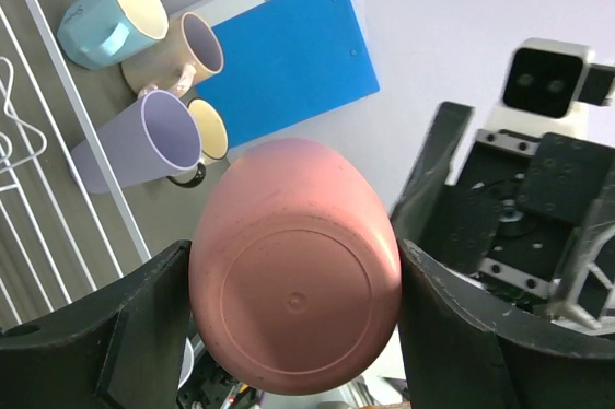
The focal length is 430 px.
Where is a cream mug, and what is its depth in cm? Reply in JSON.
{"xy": [188, 57], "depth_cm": 54.1}
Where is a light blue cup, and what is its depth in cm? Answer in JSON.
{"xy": [117, 20], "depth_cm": 45.3}
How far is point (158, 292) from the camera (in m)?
0.103
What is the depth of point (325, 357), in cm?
11.2
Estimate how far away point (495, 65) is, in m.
0.657
